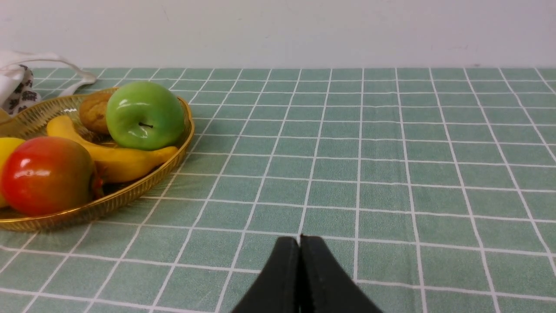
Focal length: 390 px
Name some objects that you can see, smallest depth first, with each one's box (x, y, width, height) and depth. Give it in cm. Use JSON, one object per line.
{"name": "red apple", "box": [0, 137, 103, 79], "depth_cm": 32.3}
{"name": "yellow fruit", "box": [0, 137, 25, 71], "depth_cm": 37.0}
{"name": "yellow banana", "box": [46, 115, 132, 68], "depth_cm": 38.5}
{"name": "green apple", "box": [106, 81, 79, 69], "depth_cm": 40.1}
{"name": "brown kiwi", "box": [79, 92, 32, 43], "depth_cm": 45.7}
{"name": "woven basket", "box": [0, 95, 195, 137], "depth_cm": 47.1}
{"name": "white plastic object", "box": [0, 50, 97, 72], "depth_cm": 50.7}

